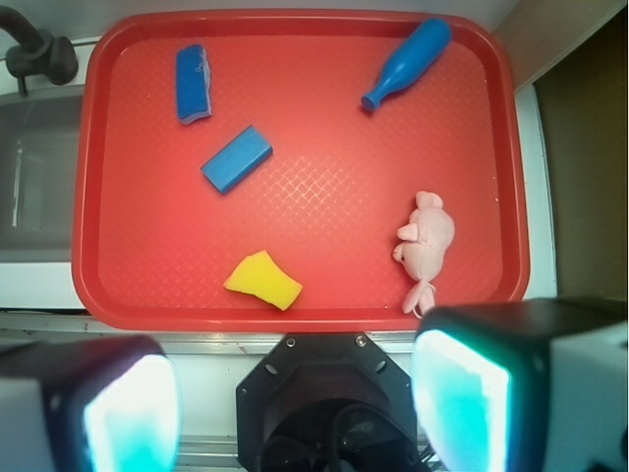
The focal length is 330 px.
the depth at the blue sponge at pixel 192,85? about 29.0 centimetres
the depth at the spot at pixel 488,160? about 30.5 centimetres
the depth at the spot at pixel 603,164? about 25.0 centimetres
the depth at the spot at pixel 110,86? about 30.2 centimetres
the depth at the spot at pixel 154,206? about 29.2 centimetres
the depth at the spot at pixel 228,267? about 28.8 centimetres
